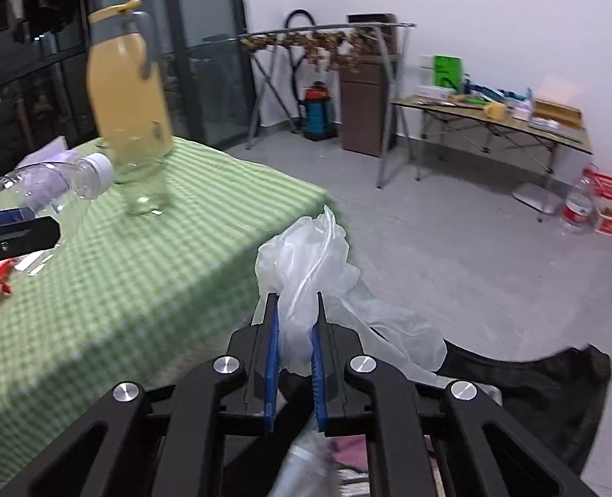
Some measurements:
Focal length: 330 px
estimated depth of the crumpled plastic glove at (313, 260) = 131 millimeters
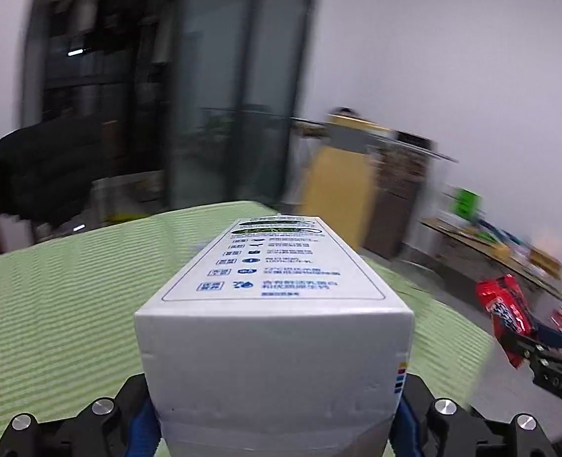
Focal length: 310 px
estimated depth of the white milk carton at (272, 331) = 70 millimeters
